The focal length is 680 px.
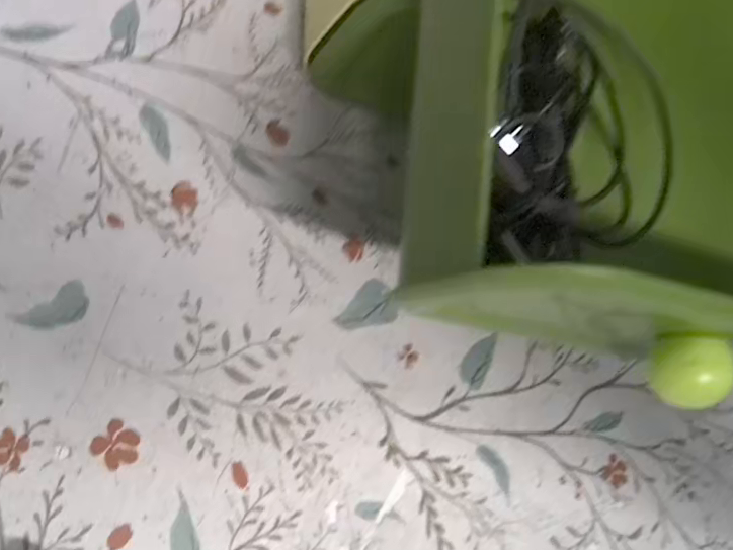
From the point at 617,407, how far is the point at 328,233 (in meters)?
0.17

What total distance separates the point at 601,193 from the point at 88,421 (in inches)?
7.68

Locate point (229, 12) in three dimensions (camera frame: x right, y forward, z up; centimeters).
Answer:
(-6.1, 29.2, 10.4)

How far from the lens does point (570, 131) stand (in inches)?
9.91

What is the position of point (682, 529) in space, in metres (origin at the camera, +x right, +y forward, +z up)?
(0.149, 0.370, -0.118)

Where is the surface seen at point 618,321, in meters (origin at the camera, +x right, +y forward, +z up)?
(0.066, 0.208, -0.013)

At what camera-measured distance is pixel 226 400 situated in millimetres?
248

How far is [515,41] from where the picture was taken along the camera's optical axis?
0.797 ft

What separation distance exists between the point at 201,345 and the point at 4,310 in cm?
7.2

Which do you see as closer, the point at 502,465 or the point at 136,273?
the point at 136,273

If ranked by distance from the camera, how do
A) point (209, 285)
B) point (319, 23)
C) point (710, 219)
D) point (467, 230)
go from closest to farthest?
point (467, 230) → point (209, 285) → point (319, 23) → point (710, 219)

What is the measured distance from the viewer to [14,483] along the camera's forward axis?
0.20m

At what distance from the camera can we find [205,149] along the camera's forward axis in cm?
26.9

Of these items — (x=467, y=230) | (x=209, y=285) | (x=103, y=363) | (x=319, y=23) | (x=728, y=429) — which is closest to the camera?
(x=467, y=230)

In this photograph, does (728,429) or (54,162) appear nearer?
(54,162)

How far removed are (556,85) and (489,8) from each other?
0.207 feet

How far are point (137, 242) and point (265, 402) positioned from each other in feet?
0.25

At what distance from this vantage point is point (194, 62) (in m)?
0.28

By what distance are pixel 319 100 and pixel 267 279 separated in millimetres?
83

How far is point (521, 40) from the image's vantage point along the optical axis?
24.6 cm

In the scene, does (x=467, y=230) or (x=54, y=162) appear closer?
(x=467, y=230)

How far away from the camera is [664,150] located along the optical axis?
29.2cm

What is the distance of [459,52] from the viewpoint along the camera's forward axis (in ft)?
0.67
